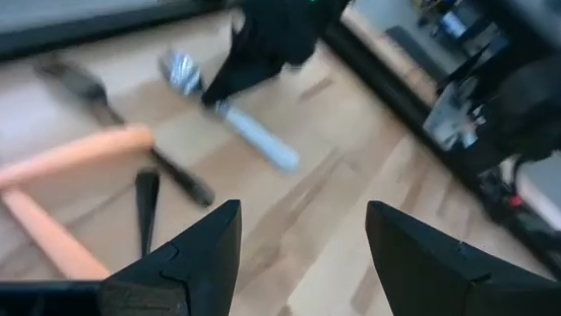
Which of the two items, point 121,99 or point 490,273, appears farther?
point 121,99

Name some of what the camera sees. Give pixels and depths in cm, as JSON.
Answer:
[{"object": "white-handled fork", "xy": [247, 131], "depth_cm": 32.3}]

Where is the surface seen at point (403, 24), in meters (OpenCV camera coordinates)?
(1.138, -1.229, 3.033)

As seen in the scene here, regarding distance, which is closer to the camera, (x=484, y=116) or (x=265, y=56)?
(x=265, y=56)

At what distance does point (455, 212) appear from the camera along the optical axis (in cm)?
42.5

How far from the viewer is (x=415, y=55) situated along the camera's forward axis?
2.79 metres

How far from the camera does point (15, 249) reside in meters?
0.19

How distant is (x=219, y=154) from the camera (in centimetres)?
29.2

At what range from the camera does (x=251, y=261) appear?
0.26 m

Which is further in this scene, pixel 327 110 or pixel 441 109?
pixel 441 109

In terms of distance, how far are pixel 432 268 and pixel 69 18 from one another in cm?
32.3

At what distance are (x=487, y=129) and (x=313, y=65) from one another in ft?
0.81

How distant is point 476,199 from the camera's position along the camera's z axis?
0.47 meters

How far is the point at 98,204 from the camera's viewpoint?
8.73 inches

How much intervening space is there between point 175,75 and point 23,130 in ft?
0.44

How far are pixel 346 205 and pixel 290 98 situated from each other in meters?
0.14

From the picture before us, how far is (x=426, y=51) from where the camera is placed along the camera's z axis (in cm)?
293.9

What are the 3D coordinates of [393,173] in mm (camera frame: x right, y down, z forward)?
(138, 19, 404)
